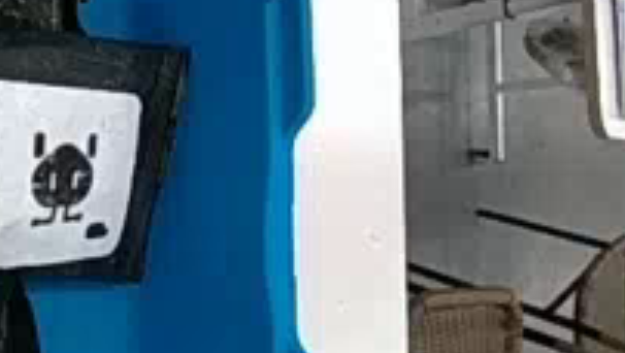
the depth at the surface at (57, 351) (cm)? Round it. 24
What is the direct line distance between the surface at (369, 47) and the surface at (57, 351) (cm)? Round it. 25
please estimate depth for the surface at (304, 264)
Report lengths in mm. 354
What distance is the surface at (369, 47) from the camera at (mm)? 401
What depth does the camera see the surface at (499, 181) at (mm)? 2308
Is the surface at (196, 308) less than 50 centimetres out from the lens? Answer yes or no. yes
